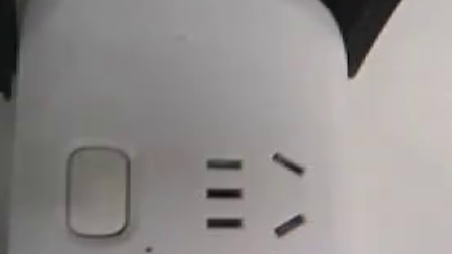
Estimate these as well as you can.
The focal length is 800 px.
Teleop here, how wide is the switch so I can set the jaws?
about 0.012 metres
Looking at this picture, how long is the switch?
about 0.018 metres
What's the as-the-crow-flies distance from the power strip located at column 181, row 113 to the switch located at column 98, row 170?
about 0.020 metres
